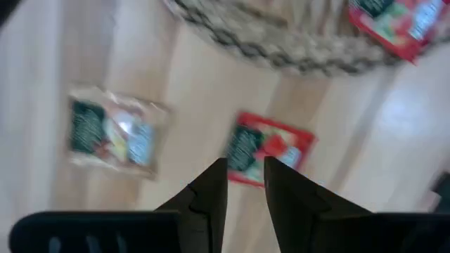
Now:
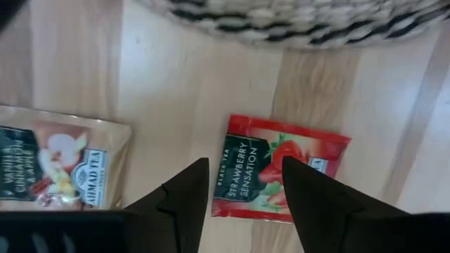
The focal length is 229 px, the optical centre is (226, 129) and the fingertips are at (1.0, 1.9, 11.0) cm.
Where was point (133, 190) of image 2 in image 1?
[165, 155]
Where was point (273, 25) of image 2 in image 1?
[276, 55]
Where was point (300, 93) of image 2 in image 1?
[288, 101]
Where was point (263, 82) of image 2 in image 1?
[264, 91]
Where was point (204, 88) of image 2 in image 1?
[224, 90]
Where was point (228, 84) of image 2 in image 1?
[240, 90]
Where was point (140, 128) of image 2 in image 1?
[177, 112]
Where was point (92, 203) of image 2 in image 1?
[137, 160]
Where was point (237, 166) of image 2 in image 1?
[239, 146]
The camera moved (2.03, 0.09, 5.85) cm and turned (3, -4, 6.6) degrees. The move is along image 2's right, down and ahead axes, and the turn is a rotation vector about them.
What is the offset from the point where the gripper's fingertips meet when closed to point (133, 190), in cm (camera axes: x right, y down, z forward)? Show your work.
Match in image 1: (165, 155)
Lens distortion: small
Without the rotation = (165, 155) rotated by (-3, 4, -6.6) degrees = (185, 173)
Parallax in x = 185 - 133 = 52 px
Pixels from centre = 185 - 226 = -41 px
Depth = (focal length * move right - pixels from centre * move ahead) / parallax = (229 * 2.03 - (-41) * 5.85) / 52 = (464.87 - (-239.85)) / 52 = 704.72 / 52 = 13.6 cm
Right of the camera = (x - centre x) * depth / focal length = (133 - 226) * 13.6 / 229 = -5.5 cm
Down from the camera = (y - centre y) * depth / focal length = (190 - 129) * 13.6 / 229 = 3.6 cm
Offset = (right, down, depth) - fingertips = (-5.5, 3.6, 13.6) - (1.0, 1.9, 11.0) = (-6.5, 1.7, 2.6) cm
Would the fingertips close on that exact spot? no
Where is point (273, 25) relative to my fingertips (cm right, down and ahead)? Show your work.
Match in image 1: (276, 55)
Lens distortion: small
Without the rotation = (276, 55) rotated by (-3, 4, -6.6) degrees = (284, 61)
Parallax in y = 61 - 25 = 36 px
Pixels from centre = 61 - 129 = -68 px
Depth = (focal length * move down - pixels from centre * move ahead) / parallax = (229 * 0.09 - (-68) * 5.85) / 36 = (20.61 - (-397.8)) / 36 = 418.41 / 36 = 11.6 cm
Right of the camera = (x - centre x) * depth / focal length = (273 - 226) * 11.6 / 229 = 2.4 cm
Down from the camera = (y - centre y) * depth / focal length = (25 - 129) * 11.6 / 229 = -5.3 cm
Offset = (right, down, depth) - fingertips = (2.4, -5.3, 11.6) - (1.0, 1.9, 11.0) = (1.4, -7.2, 0.6) cm
Would the fingertips close on that exact spot? no
